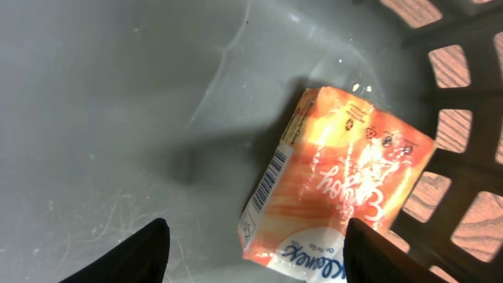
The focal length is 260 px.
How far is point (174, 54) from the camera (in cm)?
10.6
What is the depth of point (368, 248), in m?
0.073
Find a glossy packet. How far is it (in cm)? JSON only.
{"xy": [351, 156], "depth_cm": 9.3}
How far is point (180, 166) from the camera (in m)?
0.116
